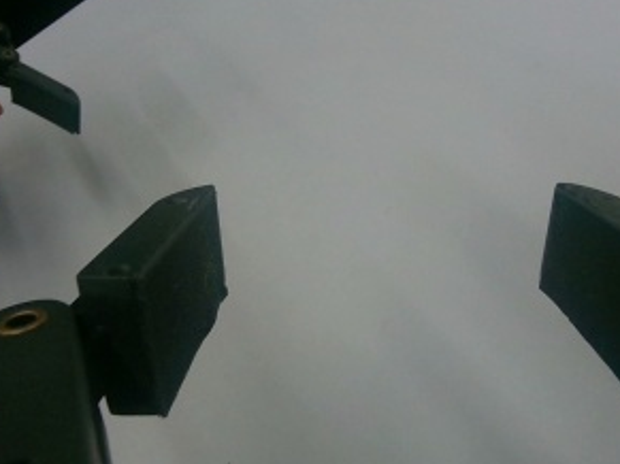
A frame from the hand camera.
**Quick one: depth of pixel 1,409?**
2.2 inches

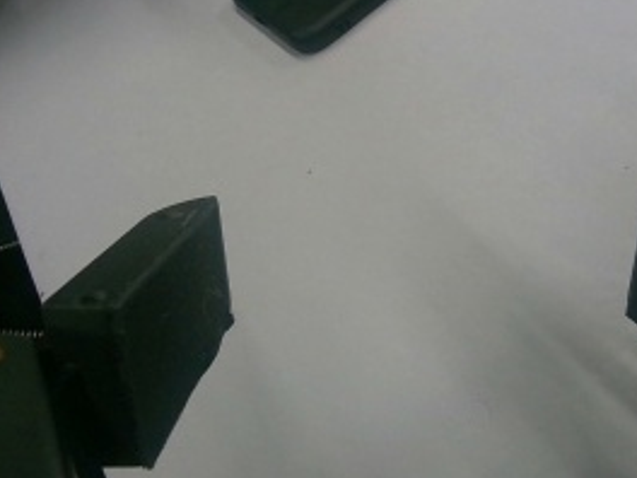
**Quick one: depth of pixel 158,351?**
3.1 inches

